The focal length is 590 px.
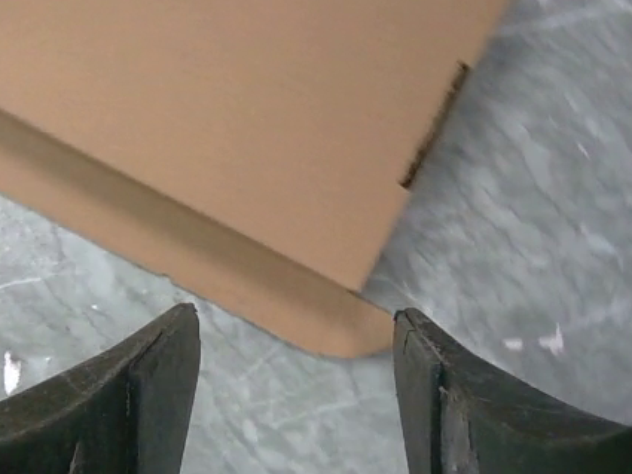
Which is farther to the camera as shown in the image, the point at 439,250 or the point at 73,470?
the point at 439,250

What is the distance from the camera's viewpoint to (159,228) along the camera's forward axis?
0.779 ft

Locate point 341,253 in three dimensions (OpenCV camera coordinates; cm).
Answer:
(0.9, 0.6, 20.5)

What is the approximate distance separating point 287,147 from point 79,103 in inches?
3.00

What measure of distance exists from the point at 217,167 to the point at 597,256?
0.155 meters

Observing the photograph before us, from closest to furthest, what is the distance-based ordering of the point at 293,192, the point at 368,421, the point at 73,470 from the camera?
the point at 73,470
the point at 293,192
the point at 368,421

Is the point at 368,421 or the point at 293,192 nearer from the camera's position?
the point at 293,192

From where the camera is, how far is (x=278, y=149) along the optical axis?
207mm

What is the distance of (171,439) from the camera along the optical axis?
111 mm

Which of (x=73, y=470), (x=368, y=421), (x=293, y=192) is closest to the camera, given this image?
(x=73, y=470)

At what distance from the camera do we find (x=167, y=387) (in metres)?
0.110

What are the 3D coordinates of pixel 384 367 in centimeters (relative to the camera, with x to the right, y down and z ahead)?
(2.8, 5.3, 23.6)

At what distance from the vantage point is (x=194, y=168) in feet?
0.679

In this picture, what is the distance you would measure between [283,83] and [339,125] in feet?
0.082

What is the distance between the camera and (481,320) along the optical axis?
23.6cm

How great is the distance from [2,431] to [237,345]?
16.2 centimetres

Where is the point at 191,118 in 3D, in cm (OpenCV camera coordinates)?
(-4.4, -4.2, 20.8)

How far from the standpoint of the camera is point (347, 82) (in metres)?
0.208

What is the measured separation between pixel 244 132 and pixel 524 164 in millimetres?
115

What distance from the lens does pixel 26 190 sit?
23.9 centimetres

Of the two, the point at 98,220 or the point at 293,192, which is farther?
the point at 98,220

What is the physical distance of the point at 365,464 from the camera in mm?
233

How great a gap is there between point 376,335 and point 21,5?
0.594ft
